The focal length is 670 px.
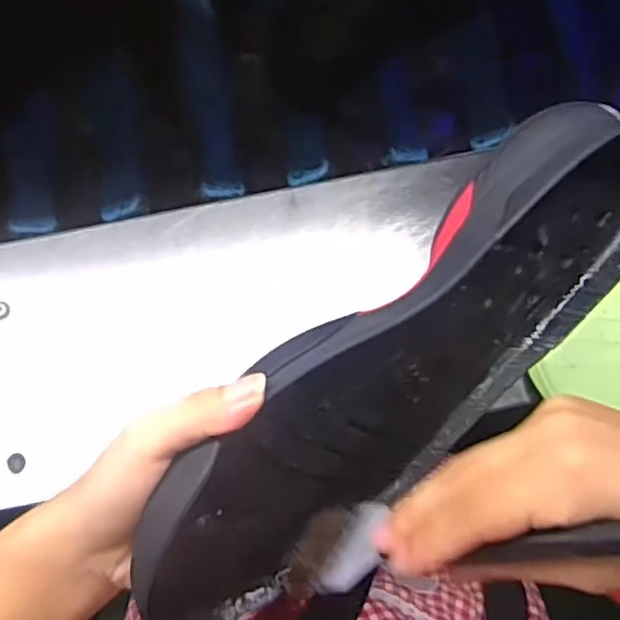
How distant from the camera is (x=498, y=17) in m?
0.73

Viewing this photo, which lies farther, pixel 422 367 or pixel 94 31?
pixel 94 31

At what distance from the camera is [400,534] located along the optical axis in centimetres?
25.5

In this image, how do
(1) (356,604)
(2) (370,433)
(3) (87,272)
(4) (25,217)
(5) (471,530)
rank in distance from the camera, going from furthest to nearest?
(4) (25,217) > (3) (87,272) > (1) (356,604) > (2) (370,433) > (5) (471,530)

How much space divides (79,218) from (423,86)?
1.307 ft

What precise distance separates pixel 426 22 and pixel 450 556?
25.66 inches

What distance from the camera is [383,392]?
0.32 m

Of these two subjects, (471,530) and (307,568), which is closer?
(471,530)

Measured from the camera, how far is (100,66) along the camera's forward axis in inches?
28.15

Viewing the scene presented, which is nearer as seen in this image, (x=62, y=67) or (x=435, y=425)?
(x=435, y=425)

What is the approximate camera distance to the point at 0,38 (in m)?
0.68

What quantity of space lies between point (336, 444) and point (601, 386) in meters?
0.34

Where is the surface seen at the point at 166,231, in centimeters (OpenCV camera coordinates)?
(-13.4, -7.3, 62.6)

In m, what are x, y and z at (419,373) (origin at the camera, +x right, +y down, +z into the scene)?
(0.052, 0.030, 0.319)

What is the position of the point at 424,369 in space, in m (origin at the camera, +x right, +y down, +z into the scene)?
(0.054, 0.028, 0.320)

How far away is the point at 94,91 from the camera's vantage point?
0.72m

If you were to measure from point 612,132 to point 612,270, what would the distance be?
3.03 inches

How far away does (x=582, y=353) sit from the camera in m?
0.57

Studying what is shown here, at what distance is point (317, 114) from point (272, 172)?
4.49 inches

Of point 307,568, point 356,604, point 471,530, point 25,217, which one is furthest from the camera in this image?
point 25,217

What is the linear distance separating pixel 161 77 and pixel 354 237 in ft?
1.02

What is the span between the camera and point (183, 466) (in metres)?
0.26

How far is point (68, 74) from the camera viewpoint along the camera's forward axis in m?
0.71
